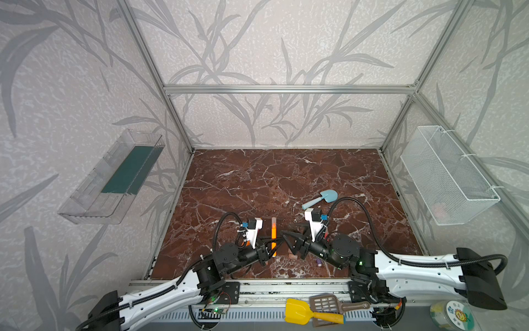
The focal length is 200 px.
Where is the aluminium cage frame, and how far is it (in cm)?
(232, 283), 76.7 cm
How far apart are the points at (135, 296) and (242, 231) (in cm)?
30.0
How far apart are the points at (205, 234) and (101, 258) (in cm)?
35.0
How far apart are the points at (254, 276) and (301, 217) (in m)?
0.319
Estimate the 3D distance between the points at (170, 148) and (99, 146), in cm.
43.0
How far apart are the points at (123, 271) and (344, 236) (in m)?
0.795
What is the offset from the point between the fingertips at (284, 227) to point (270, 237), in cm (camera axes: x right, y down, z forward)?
-4.6, 4.5, 3.4
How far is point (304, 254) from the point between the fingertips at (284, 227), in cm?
10.9
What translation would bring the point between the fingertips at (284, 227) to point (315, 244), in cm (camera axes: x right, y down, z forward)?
8.8, 2.8, -6.6
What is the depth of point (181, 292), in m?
0.540
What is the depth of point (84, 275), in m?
0.603
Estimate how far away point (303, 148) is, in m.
1.244
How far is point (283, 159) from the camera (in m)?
1.190
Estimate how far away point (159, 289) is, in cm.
52.2
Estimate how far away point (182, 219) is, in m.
0.947
